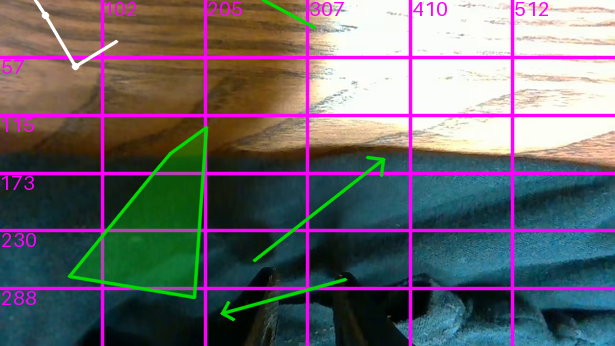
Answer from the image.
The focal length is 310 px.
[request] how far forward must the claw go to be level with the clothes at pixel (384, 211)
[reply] 1.2 centimetres
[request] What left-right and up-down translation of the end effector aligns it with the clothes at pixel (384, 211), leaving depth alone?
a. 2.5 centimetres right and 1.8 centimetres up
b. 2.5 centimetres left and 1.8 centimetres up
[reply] a
